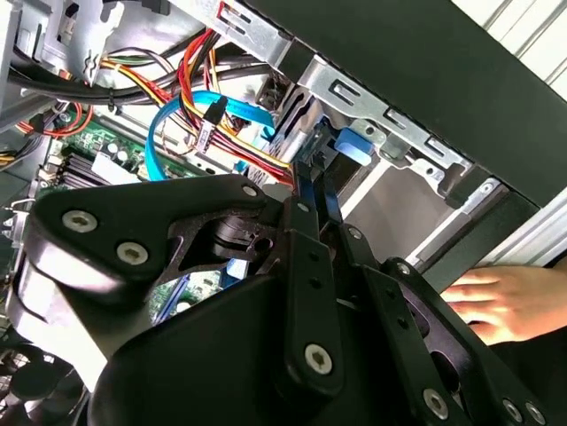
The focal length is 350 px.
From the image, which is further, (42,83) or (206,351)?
(42,83)

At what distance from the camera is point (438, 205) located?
0.196 m

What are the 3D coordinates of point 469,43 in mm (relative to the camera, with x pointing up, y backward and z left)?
(57, -118, -64)

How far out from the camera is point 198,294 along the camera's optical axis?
1.302 feet

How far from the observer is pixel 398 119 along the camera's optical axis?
0.137 meters

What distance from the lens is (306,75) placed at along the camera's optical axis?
0.128 meters

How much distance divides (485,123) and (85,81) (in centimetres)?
23.7

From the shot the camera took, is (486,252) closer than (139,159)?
Yes

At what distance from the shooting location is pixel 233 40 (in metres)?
0.121

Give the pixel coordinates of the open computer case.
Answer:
[426, 63]

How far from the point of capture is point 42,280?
0.224 feet

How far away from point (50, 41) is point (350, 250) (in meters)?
0.228

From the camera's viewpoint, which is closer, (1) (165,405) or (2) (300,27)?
(1) (165,405)

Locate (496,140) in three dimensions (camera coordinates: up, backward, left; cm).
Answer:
(2.8, -13.7, -8.5)

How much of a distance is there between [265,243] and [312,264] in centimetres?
3.0

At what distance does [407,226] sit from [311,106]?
0.321ft

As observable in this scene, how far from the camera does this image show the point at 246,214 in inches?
4.38

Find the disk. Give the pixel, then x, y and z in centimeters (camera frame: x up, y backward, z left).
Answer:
(330, 209), at (0.1, -13.9, -1.9)

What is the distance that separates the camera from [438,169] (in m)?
0.159
